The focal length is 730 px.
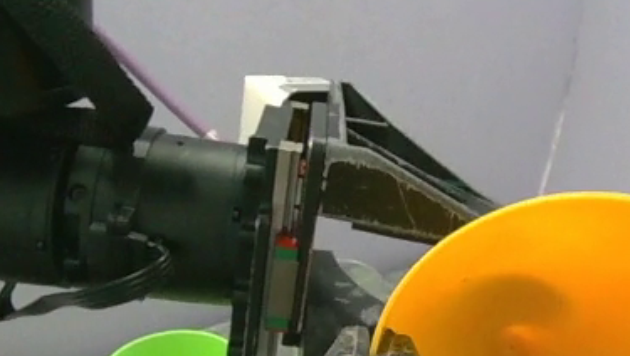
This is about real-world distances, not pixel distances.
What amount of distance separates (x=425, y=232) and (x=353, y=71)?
1.774ft

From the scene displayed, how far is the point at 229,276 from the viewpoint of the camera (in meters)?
0.234

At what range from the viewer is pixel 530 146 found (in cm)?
90.8

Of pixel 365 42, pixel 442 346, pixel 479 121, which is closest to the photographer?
pixel 442 346

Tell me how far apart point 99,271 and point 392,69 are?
56.0 cm

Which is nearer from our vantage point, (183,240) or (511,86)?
(183,240)

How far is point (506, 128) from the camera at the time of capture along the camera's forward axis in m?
0.874

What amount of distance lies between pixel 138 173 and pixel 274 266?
0.177 feet

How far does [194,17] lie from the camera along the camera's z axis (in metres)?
0.640

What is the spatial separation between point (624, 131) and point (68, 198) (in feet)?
2.432

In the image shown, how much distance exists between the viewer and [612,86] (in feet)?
2.746

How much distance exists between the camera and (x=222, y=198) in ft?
0.763

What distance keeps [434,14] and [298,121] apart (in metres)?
0.548

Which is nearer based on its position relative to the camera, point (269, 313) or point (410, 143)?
point (269, 313)

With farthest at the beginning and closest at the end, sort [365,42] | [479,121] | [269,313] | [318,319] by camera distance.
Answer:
[479,121] > [365,42] > [318,319] > [269,313]

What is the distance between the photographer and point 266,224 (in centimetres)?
21.2

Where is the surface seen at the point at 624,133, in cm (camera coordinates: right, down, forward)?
(36.3, -5.3, 82.7)

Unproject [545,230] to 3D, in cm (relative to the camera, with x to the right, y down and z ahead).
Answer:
(4.6, 1.0, 14.0)

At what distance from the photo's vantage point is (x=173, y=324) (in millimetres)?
732

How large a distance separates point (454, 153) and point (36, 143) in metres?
0.664

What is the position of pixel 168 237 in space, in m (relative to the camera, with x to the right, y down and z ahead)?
(-0.044, 0.019, 0.232)

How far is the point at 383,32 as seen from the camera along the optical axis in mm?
737

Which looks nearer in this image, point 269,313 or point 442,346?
point 442,346
